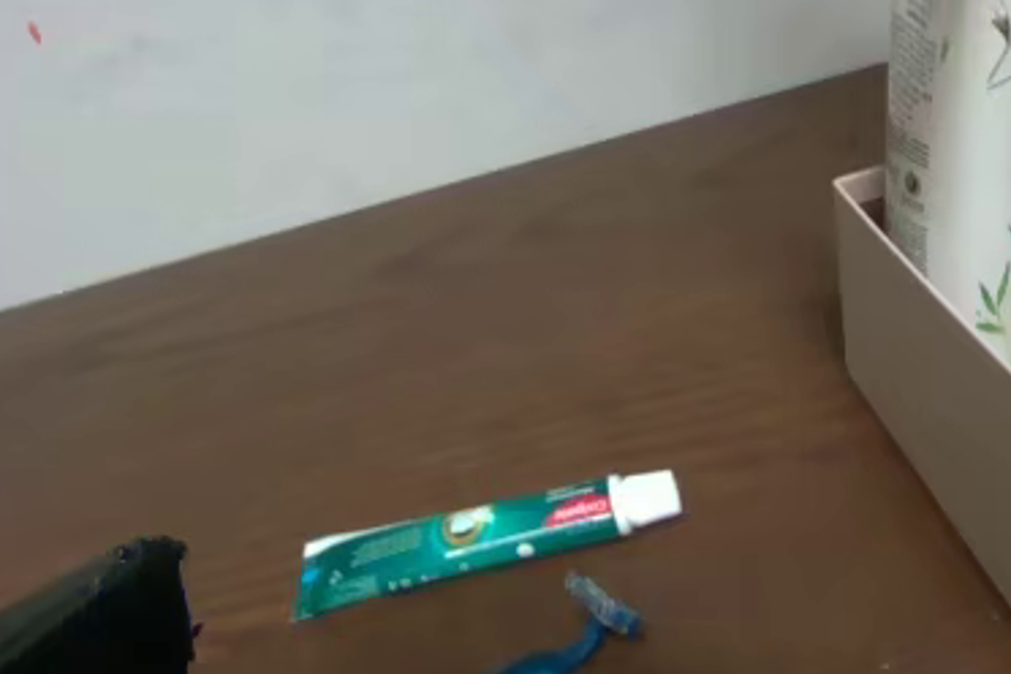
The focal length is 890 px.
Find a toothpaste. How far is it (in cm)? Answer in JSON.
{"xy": [362, 563], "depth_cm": 32.3}
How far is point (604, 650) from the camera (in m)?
0.28
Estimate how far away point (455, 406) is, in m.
0.41
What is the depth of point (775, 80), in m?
0.64
